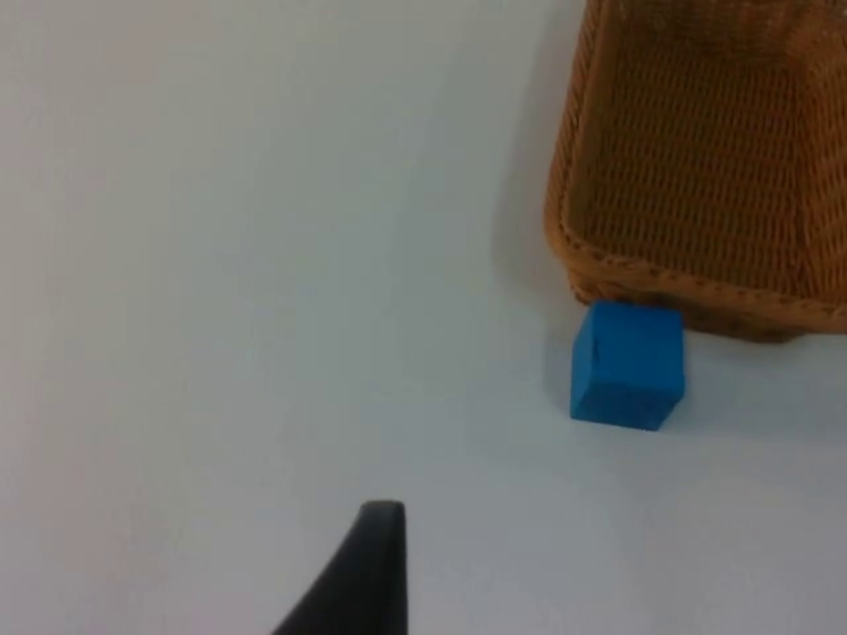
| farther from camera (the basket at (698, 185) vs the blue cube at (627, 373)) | The basket. |
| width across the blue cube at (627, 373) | 64 millimetres. |
